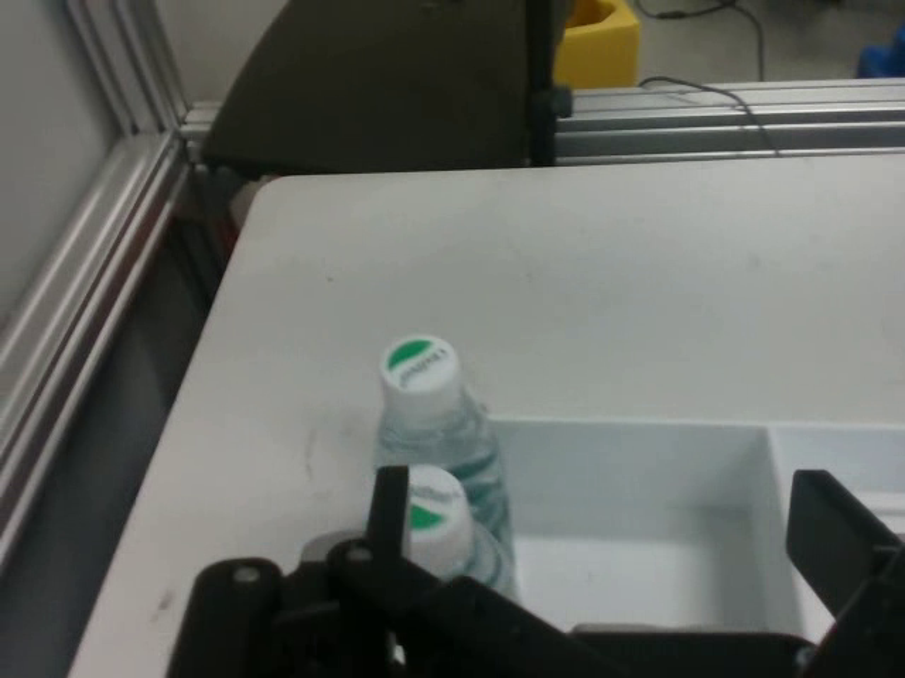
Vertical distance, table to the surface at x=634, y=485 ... 0.023 metres
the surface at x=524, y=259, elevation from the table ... 0.000 metres
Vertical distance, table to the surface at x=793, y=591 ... 0.063 metres
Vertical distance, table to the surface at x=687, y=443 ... 0.063 metres
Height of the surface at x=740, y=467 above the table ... 0.043 metres
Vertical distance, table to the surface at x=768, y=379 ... 0.000 metres
